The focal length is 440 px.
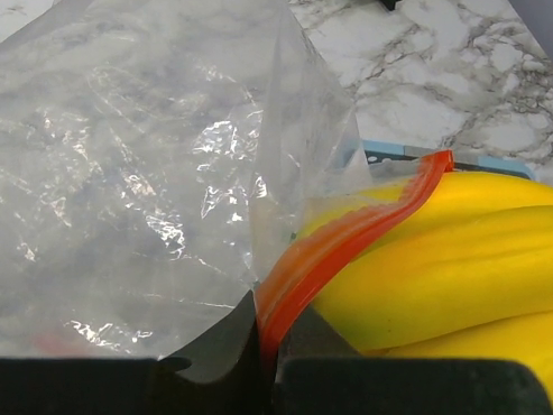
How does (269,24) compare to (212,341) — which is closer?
(212,341)

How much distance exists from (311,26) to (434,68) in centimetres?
16.8

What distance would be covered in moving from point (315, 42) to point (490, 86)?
0.791 feet

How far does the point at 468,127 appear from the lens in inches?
21.32

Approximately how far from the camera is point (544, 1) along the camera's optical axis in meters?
0.630

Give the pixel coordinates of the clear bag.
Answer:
(106,176)

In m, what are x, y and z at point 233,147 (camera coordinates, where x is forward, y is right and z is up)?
(0.387, -0.036, 0.052)

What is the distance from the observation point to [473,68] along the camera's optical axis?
577mm

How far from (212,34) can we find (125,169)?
6.59 inches

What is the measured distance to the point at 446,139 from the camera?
52.9cm

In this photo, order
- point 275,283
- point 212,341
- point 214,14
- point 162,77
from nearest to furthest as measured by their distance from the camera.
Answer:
point 212,341 < point 275,283 < point 162,77 < point 214,14

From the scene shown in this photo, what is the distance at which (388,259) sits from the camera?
0.142 meters

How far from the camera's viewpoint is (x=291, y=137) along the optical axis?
0.383 m

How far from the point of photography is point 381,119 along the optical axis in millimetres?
521

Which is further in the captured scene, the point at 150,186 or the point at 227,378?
the point at 150,186

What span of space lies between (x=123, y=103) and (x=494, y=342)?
0.369m

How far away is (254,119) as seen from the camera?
399 mm

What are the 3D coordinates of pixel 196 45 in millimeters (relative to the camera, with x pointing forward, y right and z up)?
(440, -77, 158)
